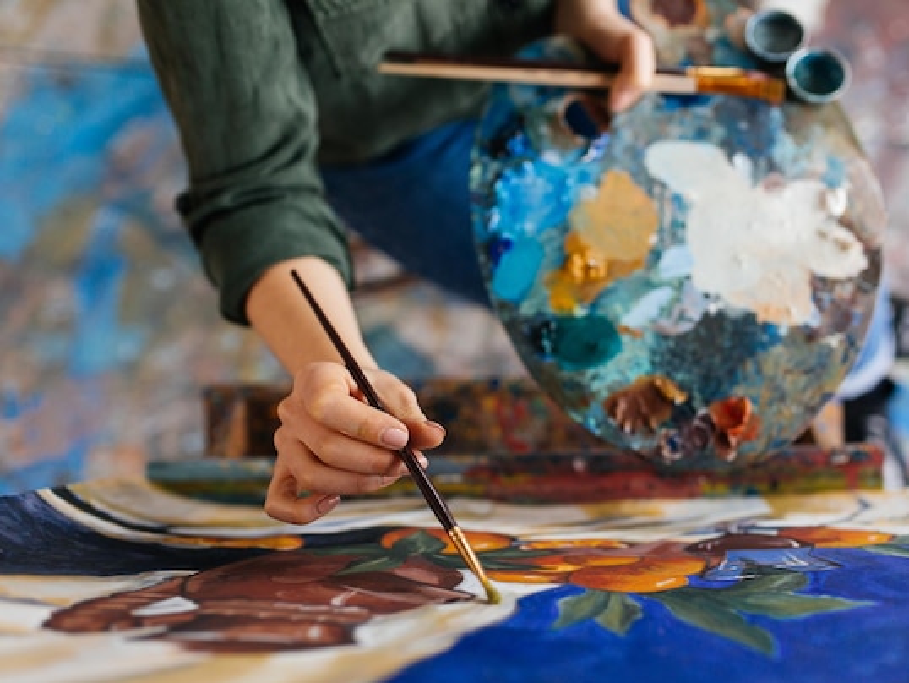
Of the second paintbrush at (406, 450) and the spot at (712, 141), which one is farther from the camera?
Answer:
spot at (712, 141)
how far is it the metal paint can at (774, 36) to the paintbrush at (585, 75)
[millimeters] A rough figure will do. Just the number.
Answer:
138
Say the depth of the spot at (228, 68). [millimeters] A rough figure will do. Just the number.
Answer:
966
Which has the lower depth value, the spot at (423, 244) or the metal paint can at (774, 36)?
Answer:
metal paint can at (774, 36)
